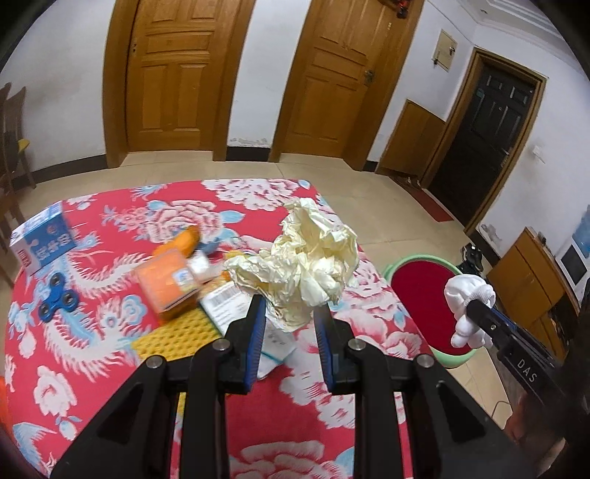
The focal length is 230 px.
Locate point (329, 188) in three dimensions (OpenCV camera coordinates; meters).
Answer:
(0.283, -0.421, 1.685)

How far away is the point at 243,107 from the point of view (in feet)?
4.54

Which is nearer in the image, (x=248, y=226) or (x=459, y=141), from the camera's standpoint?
(x=248, y=226)

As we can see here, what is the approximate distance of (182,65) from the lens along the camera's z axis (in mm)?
1141

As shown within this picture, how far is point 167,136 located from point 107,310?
1.83 meters

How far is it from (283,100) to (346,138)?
0.92 meters

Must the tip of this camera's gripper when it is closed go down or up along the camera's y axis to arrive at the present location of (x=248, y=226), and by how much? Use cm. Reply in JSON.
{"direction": "up", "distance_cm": 6.1}

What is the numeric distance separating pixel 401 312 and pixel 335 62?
204.0 centimetres

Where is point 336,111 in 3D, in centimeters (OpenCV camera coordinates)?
(41.2, -123.8, 184.1)

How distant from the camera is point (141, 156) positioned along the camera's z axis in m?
1.47

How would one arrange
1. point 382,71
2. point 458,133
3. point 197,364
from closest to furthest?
point 197,364 < point 382,71 < point 458,133

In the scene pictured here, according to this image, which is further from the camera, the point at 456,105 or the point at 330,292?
the point at 456,105

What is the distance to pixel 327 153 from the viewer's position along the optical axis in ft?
7.09

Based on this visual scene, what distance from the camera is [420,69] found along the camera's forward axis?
1.39 m

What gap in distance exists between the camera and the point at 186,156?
5.190 feet

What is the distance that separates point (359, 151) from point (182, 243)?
2170 millimetres

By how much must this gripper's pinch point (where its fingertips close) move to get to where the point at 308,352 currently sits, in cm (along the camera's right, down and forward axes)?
(1.7, 7.7, 8.5)

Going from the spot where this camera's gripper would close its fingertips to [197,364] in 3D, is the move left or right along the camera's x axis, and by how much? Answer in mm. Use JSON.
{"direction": "left", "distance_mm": 31}

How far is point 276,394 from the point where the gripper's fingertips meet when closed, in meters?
0.12

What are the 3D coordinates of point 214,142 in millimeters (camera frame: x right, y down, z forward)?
(-584, -770, 1521)

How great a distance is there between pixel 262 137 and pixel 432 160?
6.515ft

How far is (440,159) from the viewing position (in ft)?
7.11

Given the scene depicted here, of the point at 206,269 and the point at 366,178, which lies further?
the point at 366,178

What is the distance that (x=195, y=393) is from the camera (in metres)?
0.05

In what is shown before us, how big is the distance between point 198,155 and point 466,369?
2.31 meters

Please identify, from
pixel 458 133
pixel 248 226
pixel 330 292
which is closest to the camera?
pixel 330 292

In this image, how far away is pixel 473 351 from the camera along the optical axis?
264 millimetres
